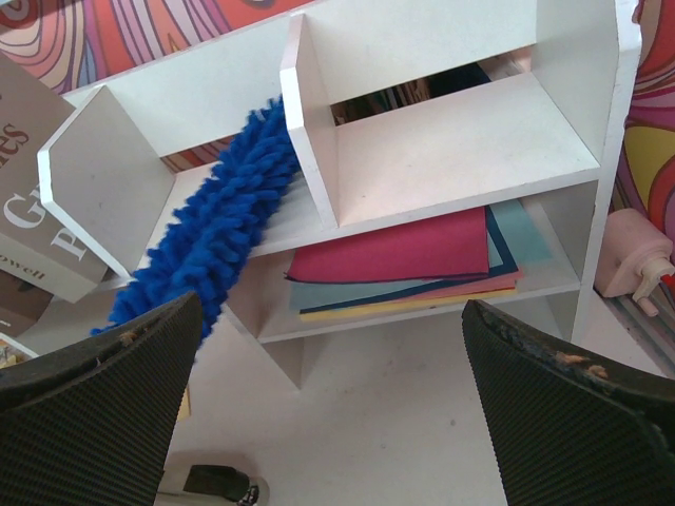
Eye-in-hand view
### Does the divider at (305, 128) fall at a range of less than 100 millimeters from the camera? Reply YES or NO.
NO

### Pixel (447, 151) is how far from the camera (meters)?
Around 0.333 meters.

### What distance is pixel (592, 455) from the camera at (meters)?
0.075 meters.

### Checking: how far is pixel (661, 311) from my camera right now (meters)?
Close to 0.470 meters.

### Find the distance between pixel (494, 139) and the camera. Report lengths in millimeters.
Maybe 325 millimeters.

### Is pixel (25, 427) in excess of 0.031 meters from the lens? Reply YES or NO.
YES

